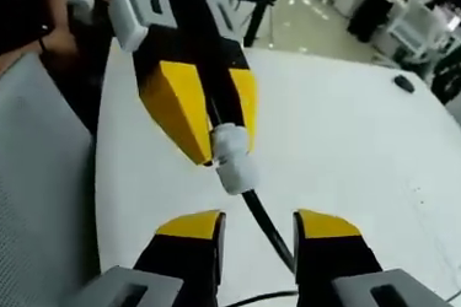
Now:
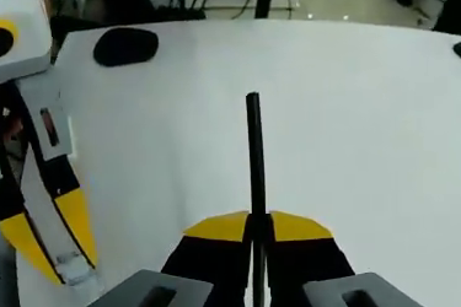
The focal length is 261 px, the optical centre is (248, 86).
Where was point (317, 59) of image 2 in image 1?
[291, 79]
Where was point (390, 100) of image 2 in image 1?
[338, 108]
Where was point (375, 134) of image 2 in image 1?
[328, 127]
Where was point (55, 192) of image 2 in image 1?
moved
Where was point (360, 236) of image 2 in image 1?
[321, 179]
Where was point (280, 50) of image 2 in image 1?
[268, 71]
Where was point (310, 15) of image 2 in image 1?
[271, 44]
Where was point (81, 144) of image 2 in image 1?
[147, 115]
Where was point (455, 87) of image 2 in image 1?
[389, 106]
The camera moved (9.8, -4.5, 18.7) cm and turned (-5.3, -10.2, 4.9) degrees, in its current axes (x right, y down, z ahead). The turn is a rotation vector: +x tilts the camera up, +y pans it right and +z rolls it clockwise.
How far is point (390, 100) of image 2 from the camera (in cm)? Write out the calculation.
Match in image 1: (338, 108)
Lens distortion: too large to triangulate
Depth by eye: about 37.1 cm
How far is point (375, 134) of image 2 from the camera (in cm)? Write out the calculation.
Match in image 1: (328, 127)
Lens distortion: too large to triangulate
Depth by eye: about 31.7 cm
